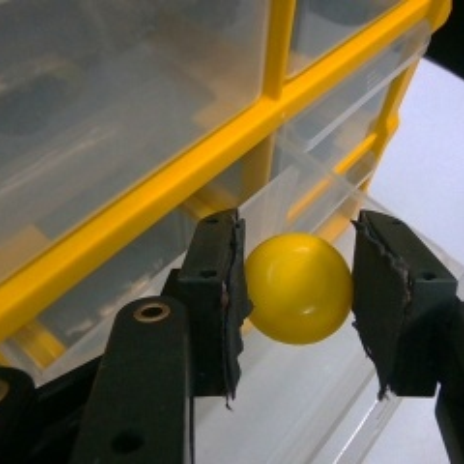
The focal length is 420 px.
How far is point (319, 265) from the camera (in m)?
0.09
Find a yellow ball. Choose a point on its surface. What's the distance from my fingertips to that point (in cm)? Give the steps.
Where the fingertips would meet: at (294, 260), depth ≈ 11.4 cm
Yellow ball: at (296, 273), depth ≈ 8.9 cm
Ahead = object depth − fingertip depth = 8.9 − 11.4 = -2.5 cm
Right of the fingertips ≈ -0.2 cm
Down from the fingertips ≈ 0.1 cm
Straight-line distance = √(ahead² + right² + down²) = √((-2.5)² + (-0.2)² + 0.1²) = 2.5 cm
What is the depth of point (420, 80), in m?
0.52
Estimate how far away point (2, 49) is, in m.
0.08
